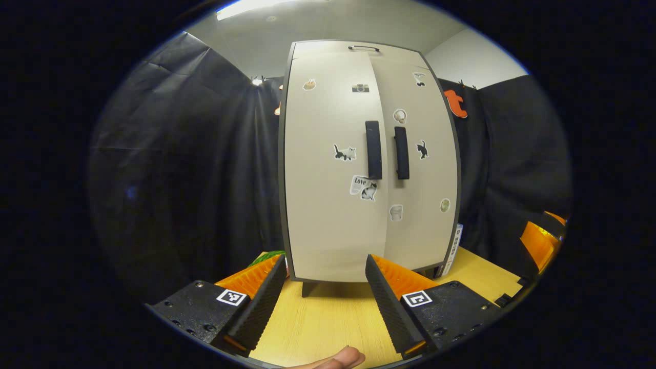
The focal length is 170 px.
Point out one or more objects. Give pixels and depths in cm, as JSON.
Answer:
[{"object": "pale shoe cabinet", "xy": [359, 205], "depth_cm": 35.4}]

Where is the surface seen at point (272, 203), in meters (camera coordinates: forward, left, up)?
(0.972, 0.342, -0.117)

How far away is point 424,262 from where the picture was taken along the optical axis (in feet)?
1.380

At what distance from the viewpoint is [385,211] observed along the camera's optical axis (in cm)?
33.8

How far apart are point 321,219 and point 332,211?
34 millimetres

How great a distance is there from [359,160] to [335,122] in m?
0.118

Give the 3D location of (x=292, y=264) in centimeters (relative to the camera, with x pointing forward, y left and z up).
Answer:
(39.0, 9.5, -23.8)

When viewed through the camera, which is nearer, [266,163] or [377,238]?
[377,238]

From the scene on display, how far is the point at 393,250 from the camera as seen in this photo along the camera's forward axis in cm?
41.1

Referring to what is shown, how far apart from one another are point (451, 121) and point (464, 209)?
100.8 centimetres

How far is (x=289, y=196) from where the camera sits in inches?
14.90

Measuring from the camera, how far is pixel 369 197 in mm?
346

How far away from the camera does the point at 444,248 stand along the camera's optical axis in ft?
1.371

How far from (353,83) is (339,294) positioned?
737mm

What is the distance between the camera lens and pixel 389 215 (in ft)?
1.302

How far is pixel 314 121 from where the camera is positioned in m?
0.362

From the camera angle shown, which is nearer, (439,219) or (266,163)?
(439,219)
